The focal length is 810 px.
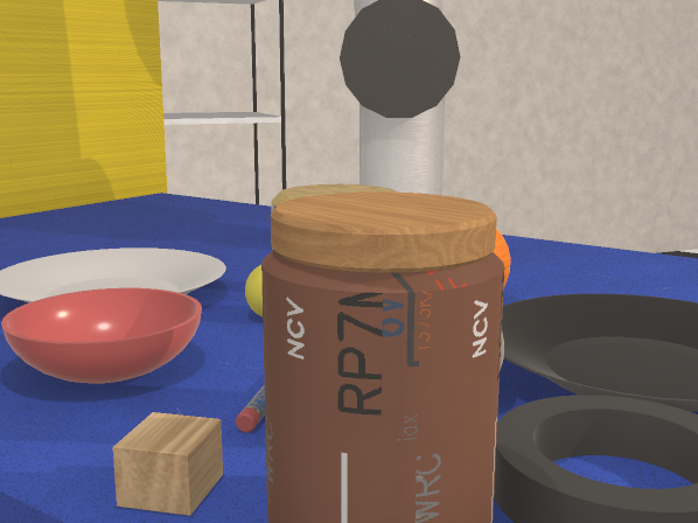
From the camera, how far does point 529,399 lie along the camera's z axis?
1.498ft

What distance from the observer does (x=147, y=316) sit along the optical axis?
0.546 meters

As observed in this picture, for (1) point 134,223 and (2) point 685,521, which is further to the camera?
(1) point 134,223

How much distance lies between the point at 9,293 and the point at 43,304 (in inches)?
4.06

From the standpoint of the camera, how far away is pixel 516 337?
0.523m

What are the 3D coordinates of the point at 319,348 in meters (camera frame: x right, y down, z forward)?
(-0.010, 0.029, 0.267)

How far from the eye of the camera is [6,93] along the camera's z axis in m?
0.999

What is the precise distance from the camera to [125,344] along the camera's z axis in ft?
1.466

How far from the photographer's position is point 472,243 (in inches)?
10.56

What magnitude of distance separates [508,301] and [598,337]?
0.363ft

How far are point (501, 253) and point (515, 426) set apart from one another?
246 millimetres

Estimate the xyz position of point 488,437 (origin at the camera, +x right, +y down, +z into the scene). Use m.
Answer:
(0.050, 0.063, 0.290)

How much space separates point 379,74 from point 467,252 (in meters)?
0.478

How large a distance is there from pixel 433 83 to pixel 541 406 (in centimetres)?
39.7

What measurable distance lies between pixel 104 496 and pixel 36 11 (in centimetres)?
83.5

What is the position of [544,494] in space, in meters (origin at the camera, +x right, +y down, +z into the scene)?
(0.076, 0.090, 0.315)

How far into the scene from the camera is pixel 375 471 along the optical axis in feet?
0.888

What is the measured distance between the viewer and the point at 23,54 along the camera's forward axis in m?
1.011

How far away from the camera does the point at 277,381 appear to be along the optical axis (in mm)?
285

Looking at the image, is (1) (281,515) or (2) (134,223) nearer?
(1) (281,515)
